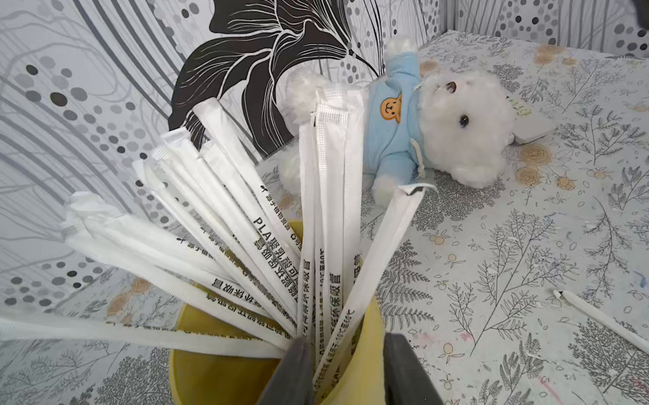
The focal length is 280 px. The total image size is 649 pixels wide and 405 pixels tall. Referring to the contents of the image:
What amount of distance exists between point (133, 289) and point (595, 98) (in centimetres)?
71.5

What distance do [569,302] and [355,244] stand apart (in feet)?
0.782

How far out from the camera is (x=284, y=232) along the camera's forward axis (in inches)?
7.55

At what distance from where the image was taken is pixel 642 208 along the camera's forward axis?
0.912ft

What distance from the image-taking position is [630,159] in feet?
1.027

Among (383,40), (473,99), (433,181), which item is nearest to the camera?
(473,99)

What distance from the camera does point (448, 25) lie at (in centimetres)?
66.2

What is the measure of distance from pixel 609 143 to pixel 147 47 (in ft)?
2.034

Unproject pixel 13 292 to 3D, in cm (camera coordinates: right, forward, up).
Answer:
(-43.7, 44.3, -11.7)

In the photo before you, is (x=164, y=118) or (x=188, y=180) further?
(x=164, y=118)

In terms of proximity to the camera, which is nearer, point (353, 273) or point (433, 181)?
point (353, 273)

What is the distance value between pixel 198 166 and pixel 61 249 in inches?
16.75

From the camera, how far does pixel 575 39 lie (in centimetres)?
49.9

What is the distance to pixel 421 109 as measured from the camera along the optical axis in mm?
327

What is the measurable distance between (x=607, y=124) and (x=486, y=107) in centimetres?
20.0

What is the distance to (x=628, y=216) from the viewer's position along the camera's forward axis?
27.7 centimetres

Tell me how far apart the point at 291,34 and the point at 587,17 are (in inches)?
21.12

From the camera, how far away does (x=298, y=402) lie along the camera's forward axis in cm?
7.3

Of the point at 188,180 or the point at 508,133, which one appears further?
the point at 508,133

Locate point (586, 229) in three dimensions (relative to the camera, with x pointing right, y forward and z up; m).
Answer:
(0.276, 0.283, -0.026)

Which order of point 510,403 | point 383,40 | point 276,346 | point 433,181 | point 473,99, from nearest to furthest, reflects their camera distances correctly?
point 276,346, point 510,403, point 473,99, point 433,181, point 383,40

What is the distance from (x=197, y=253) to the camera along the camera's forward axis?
18.4cm

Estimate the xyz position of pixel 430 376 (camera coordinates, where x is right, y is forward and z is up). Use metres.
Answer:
(0.094, 0.254, -0.143)
